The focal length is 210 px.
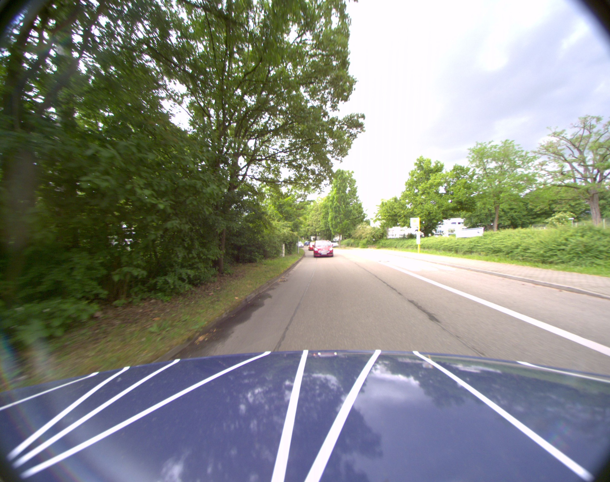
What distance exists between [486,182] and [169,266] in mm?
28923

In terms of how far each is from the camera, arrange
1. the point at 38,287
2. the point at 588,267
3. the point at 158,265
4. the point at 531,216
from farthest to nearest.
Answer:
the point at 531,216
the point at 588,267
the point at 158,265
the point at 38,287

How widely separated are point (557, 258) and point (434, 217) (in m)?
15.2

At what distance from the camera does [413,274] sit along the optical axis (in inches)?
391

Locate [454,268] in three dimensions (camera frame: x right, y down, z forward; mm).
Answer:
(7661, 1283, 11041)

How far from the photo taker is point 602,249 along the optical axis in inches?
324

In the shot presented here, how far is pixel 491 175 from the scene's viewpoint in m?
25.6

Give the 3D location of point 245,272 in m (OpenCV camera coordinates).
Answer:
(-2.69, 1.30, 9.54)

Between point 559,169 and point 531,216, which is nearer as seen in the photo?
point 559,169

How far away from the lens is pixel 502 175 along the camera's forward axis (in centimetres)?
2285

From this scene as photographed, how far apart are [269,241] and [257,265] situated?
204 centimetres

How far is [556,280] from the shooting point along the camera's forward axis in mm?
7223

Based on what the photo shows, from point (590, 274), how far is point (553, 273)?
0.89 metres

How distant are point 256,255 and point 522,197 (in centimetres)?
3125

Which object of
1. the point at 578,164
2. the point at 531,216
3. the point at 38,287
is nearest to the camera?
the point at 38,287

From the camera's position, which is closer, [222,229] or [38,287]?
[38,287]

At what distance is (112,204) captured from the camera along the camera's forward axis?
9.84 feet

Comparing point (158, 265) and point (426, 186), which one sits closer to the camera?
point (158, 265)

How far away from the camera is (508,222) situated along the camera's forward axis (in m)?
60.6

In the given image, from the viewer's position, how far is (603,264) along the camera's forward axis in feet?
26.4

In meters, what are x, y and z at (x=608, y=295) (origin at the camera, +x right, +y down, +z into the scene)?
(7.64, 1.31, 5.41)

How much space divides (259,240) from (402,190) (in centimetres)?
2412

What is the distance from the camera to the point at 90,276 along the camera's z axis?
317 centimetres
